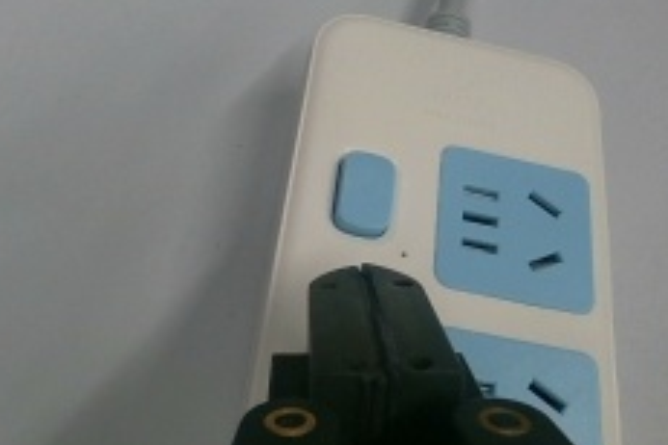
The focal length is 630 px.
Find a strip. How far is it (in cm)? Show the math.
Location: (469, 119)
Opposite edges: (281, 211), (609, 270)
Span in pixels = sqrt((609 - 281)**2 + (270 - 211)**2) = 333 px
True span ~ 7.0 cm
Distance = focal length * true span / span in pixels = 630 * 7.0 / 333 = 13.2 cm
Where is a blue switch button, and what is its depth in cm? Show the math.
Location: (362, 195)
Opposite edges: (337, 190), (391, 198)
Span in pixels = sqrt((391 - 337)**2 + (198 - 190)**2) = 55 px
True span ~ 1.1 cm
Distance = focal length * true span / span in pixels = 630 * 1.1 / 55 = 12.6 cm
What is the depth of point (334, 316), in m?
0.088
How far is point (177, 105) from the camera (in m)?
0.163
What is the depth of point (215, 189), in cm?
15.6
